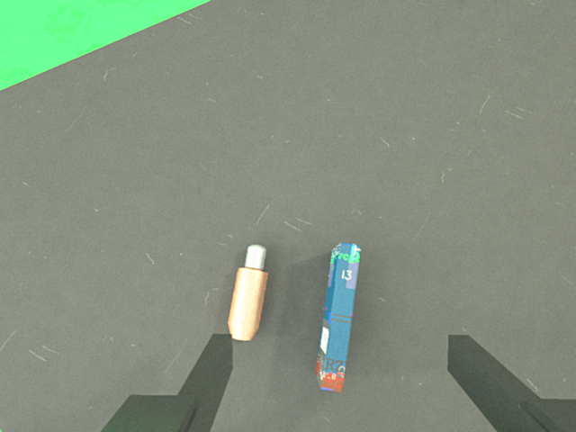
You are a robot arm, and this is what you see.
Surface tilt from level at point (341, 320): 0°
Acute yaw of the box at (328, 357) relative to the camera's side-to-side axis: 80°
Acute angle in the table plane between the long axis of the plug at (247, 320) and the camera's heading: 9°
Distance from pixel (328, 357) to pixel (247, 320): 0.046 meters
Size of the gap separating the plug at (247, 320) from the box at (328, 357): 0.035 meters
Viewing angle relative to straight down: 12°
